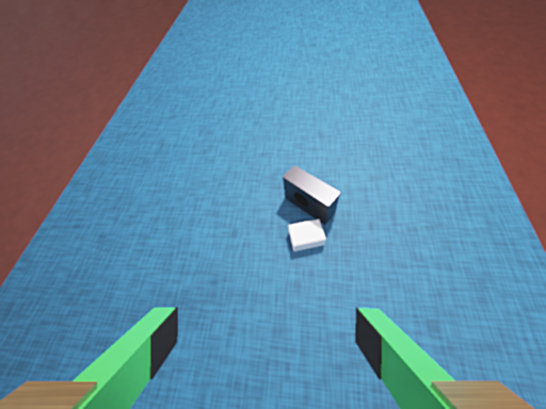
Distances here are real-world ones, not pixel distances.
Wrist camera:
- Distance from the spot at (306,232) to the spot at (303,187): 5 cm
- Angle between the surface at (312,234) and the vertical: 88 degrees
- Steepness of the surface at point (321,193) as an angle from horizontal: 1 degree
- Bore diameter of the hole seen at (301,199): 2 cm
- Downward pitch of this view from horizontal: 57 degrees
